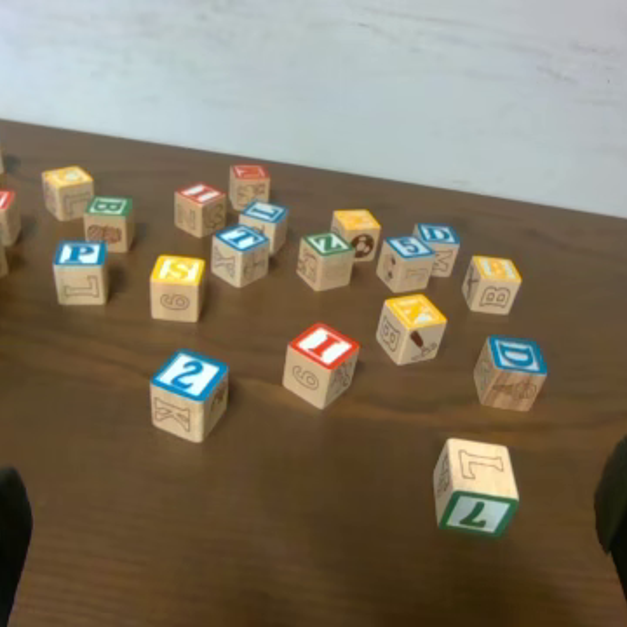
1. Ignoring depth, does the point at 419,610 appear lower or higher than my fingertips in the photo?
lower
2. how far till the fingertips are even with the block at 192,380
0.167 metres
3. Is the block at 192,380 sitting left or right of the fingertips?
left
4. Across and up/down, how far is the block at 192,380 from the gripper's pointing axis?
left 0.058 metres, then down 0.076 metres
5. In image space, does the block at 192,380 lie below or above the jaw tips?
above
